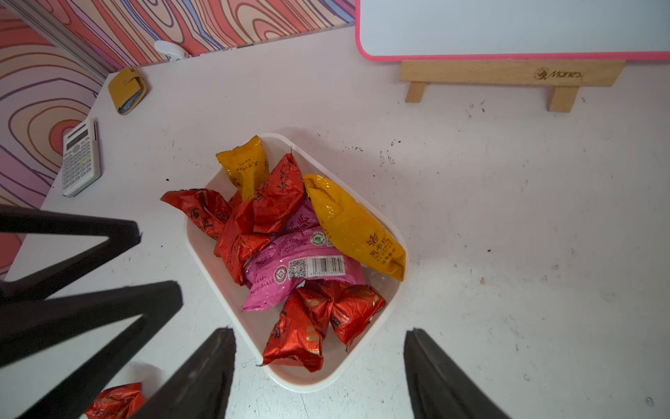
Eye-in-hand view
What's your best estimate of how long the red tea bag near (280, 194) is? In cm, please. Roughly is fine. Around 8 centimeters
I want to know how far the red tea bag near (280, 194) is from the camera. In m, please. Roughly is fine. Around 0.26 meters
